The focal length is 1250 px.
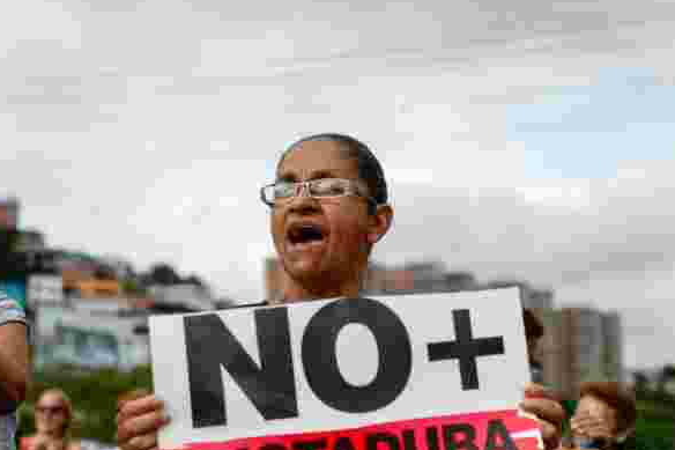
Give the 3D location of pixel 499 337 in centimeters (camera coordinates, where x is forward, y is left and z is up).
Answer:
(281, -36, -25)

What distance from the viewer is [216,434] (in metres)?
2.68

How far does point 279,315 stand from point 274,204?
11.9 inches

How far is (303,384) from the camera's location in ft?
9.07

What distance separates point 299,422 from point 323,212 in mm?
501

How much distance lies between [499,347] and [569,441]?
3.39 metres

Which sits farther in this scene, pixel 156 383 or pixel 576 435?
pixel 576 435

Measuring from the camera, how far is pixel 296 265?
9.52 ft

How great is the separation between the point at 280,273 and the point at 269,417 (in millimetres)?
594

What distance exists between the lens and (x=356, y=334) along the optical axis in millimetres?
2799

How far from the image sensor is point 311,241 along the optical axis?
9.60ft

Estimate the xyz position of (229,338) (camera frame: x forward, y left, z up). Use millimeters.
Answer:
(2764, 239, -250)

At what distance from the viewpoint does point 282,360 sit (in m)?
2.77

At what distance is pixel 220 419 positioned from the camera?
270 centimetres

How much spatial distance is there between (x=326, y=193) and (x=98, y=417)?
78.9 meters

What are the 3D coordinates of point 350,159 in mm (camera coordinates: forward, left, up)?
(2999, -32, 157)

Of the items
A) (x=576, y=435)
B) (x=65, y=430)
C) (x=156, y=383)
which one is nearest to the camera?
(x=156, y=383)

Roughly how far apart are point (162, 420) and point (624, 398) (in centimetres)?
408

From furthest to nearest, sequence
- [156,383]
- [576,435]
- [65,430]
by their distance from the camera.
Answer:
[65,430]
[576,435]
[156,383]

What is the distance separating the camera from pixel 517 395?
2762mm

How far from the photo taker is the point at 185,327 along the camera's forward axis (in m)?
2.75

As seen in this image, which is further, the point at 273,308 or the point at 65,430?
the point at 65,430
